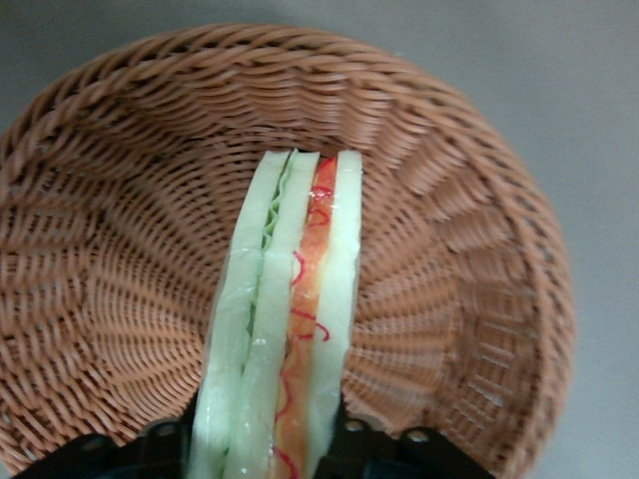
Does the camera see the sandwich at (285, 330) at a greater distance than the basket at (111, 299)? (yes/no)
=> No
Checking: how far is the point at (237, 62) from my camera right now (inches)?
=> Estimated at 6.1 in.
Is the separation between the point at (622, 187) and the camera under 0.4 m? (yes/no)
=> Yes
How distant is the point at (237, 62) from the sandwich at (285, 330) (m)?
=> I'd say 0.107 m.
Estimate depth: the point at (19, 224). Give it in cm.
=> I'd say 18.2 cm.
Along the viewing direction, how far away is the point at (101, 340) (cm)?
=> Estimated at 22.9 cm.
